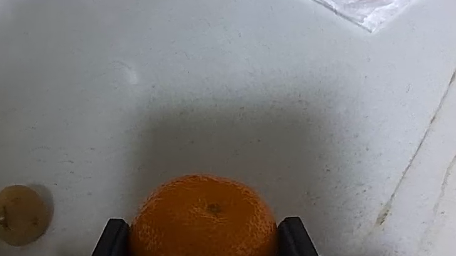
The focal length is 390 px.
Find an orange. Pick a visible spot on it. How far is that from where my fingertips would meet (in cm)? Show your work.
Where the fingertips would meet: pixel (206, 231), depth ≈ 12.9 cm
Orange: pixel (203, 246), depth ≈ 10.0 cm
Forward = object depth - fingertip depth = 10.0 - 12.9 = -2.9 cm
Right of the fingertips ≈ -0.1 cm
Down from the fingertips ≈ -0.4 cm
Total distance = √(forward² + right² + down²) = √((-2.9)² + (-0.1)² + (-0.4)²) = 2.9 cm
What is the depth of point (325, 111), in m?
0.179
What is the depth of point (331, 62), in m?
0.198
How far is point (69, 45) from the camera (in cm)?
24.0
